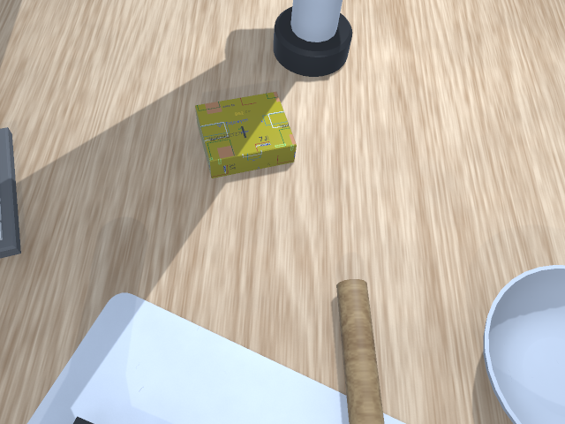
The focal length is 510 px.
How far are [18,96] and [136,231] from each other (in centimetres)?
20.2

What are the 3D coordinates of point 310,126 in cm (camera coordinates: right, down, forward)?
(2.8, -8.5, 51.1)

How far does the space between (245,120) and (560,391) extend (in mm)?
340

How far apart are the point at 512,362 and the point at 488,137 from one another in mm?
229

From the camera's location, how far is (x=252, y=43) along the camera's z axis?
565mm

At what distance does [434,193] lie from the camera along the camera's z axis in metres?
0.479

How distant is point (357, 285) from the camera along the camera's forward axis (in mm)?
398

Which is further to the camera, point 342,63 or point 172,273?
point 342,63

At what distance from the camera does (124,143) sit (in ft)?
1.593

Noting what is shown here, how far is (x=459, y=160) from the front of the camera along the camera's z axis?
19.74 inches

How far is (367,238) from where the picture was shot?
45.1 centimetres

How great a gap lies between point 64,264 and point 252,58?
290 mm

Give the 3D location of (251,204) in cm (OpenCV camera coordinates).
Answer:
(-2.8, -0.7, 46.0)

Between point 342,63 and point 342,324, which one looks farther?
point 342,63

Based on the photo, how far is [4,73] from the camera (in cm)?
52.0

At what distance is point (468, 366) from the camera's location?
399 millimetres
